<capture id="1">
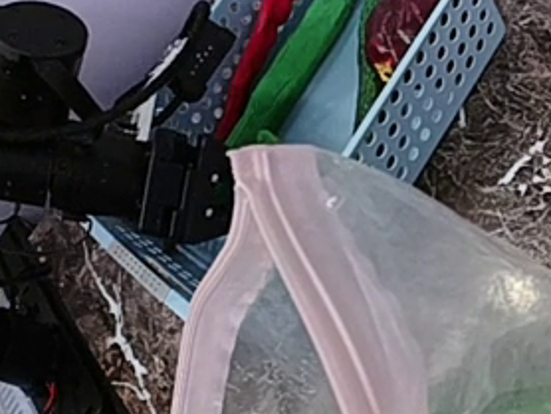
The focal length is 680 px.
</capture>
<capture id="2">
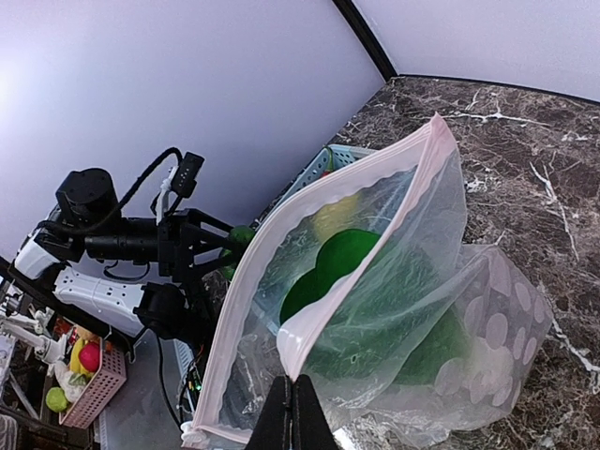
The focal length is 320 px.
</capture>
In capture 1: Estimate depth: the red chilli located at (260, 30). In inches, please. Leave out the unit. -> 21.0
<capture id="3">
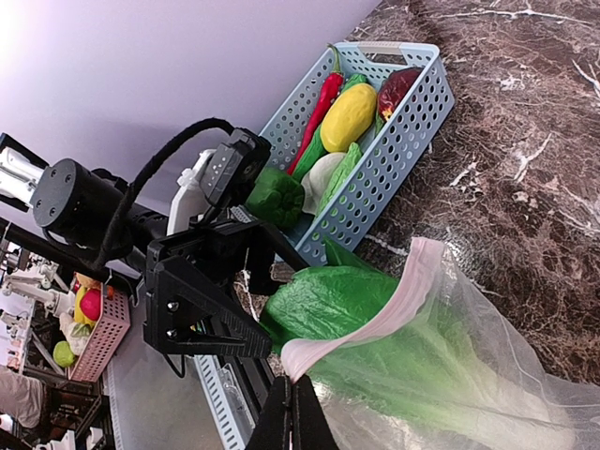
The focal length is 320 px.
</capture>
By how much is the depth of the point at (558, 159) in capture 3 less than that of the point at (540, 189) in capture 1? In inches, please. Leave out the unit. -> 6.0
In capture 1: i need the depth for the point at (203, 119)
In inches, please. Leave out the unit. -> 21.8
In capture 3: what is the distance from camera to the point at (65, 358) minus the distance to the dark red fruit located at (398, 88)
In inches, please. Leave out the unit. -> 12.9
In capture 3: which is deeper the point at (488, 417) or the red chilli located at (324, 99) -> red chilli located at (324, 99)
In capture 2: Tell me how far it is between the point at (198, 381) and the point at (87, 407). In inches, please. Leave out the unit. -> 16.5
